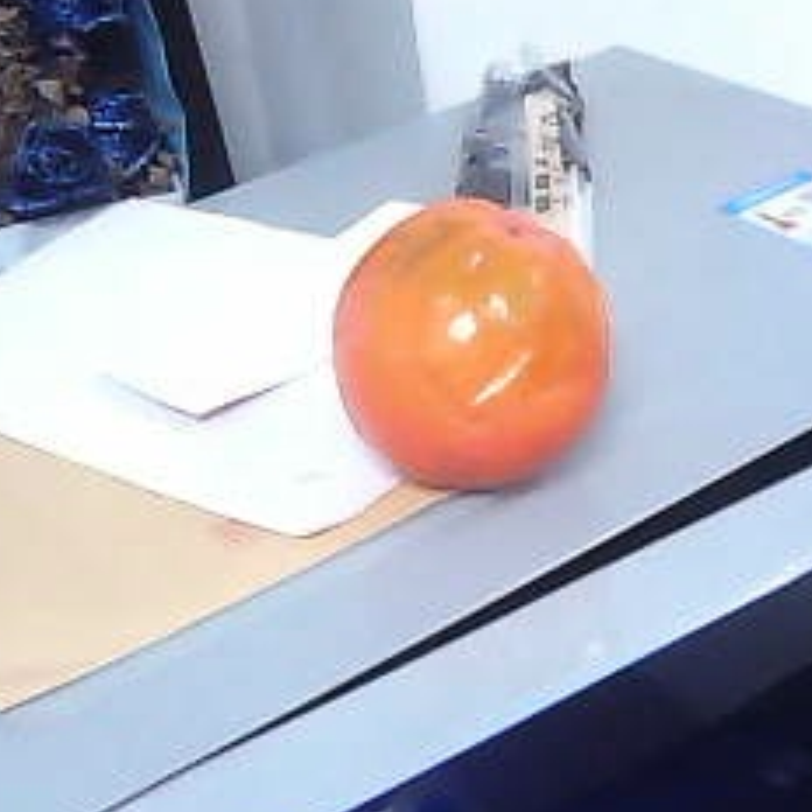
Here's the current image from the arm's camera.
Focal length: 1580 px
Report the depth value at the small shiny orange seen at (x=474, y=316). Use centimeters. The small shiny orange seen at (x=474, y=316) is at a depth of 40.6 centimeters.
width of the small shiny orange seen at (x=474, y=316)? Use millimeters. Measured across, the small shiny orange seen at (x=474, y=316) comes to 75 millimeters.
